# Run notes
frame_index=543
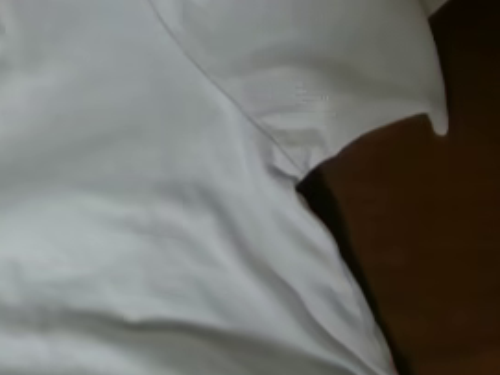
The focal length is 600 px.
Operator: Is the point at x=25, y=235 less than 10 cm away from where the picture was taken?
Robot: no
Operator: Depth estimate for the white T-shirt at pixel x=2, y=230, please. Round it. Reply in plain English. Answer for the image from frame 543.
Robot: Roughly 27 cm from the viewpoint.
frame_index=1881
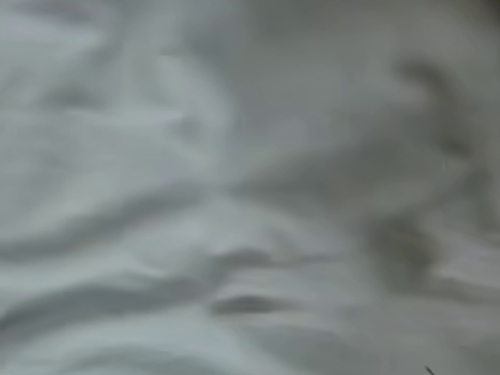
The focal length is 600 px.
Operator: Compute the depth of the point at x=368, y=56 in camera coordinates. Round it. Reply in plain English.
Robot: About 17 cm from the camera.
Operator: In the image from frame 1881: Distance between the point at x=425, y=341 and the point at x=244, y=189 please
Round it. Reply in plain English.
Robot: It's about 9 cm.
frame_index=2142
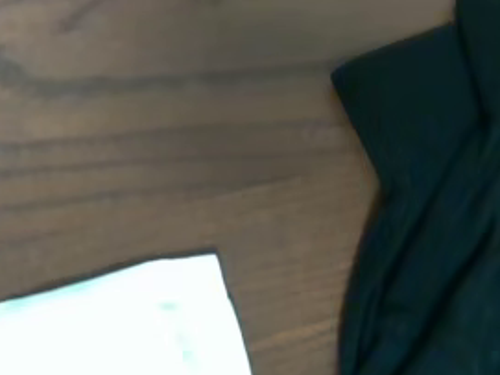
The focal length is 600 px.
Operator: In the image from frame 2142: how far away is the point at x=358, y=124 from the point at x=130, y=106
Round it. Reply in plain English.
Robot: That's roughly 11 cm.
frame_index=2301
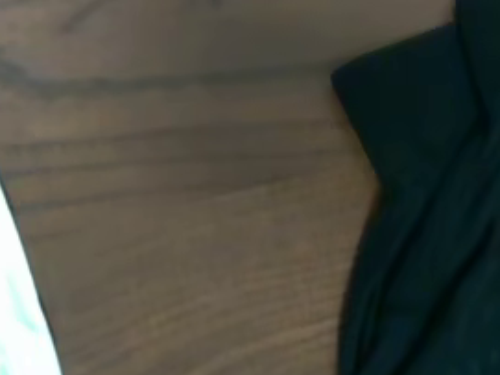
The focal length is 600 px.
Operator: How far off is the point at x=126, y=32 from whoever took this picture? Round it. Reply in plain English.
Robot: Its depth is about 30 cm.
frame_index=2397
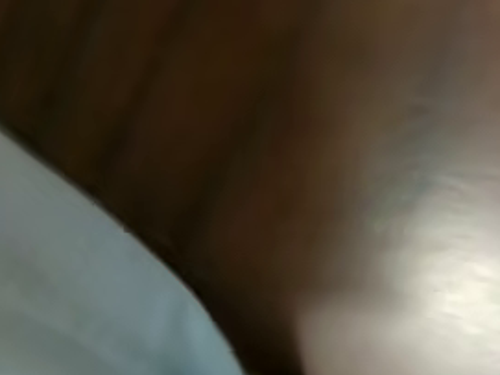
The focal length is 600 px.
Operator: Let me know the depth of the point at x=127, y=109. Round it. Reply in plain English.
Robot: Roughly 8 cm.
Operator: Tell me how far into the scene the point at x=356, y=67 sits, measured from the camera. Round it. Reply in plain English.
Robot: It's 8 cm away.
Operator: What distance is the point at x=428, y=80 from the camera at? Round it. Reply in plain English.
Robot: Close to 8 cm.
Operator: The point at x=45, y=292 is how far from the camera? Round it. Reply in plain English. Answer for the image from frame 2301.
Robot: The point at x=45, y=292 sits about 26 cm away.
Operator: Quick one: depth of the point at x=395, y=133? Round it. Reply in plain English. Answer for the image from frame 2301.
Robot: I'd estimate 30 cm.
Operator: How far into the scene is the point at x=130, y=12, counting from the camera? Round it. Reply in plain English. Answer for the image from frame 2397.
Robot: About 8 cm.
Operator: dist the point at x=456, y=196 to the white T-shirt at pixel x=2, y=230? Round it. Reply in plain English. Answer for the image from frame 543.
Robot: approx 20 cm
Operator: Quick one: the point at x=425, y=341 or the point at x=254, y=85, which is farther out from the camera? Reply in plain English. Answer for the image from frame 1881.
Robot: I think the point at x=425, y=341.
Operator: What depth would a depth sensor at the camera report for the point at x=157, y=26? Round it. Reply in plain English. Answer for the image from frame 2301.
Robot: The camera is 30 cm from the point at x=157, y=26.
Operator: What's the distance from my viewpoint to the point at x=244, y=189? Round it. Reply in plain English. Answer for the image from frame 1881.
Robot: 20 cm, roughly.
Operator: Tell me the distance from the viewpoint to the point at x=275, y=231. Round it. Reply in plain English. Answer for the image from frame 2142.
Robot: Maybe 28 cm.
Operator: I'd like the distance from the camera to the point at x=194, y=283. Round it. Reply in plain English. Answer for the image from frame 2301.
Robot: 27 cm.
